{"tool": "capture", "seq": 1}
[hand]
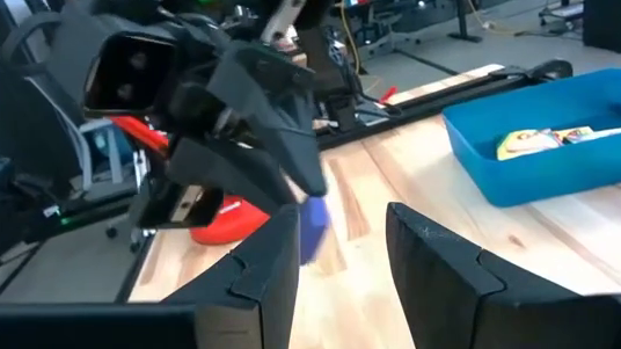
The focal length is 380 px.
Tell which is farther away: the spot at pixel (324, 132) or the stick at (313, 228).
spot at pixel (324, 132)
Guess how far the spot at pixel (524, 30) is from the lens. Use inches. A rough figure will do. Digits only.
151
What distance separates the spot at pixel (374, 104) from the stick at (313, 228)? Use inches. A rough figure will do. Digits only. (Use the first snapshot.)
25
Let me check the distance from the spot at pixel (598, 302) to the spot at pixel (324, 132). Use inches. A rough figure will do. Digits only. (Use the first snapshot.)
28
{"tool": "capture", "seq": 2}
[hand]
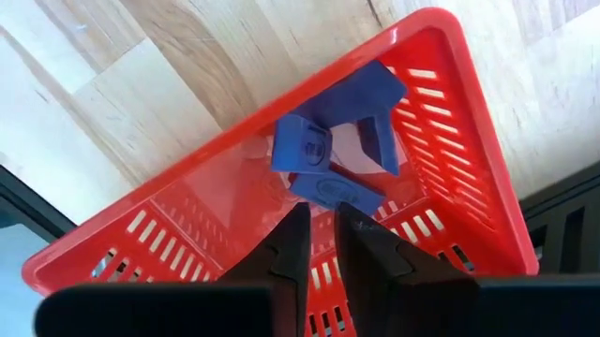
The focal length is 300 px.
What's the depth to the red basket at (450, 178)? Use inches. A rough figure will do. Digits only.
4
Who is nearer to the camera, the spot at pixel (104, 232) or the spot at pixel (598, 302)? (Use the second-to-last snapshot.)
spot at pixel (598, 302)
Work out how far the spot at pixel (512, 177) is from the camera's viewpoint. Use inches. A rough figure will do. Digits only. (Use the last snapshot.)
6
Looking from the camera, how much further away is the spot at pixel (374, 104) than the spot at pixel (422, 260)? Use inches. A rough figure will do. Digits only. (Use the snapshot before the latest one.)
26
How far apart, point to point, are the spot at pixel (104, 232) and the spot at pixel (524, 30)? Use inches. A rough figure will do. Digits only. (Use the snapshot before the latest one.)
169
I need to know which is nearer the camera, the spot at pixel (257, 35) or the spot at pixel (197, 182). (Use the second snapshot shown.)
spot at pixel (257, 35)
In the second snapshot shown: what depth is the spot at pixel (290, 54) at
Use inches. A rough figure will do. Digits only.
5
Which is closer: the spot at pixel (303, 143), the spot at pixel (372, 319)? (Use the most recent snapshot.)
spot at pixel (372, 319)
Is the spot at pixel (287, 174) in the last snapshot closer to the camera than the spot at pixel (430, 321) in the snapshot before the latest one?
No.
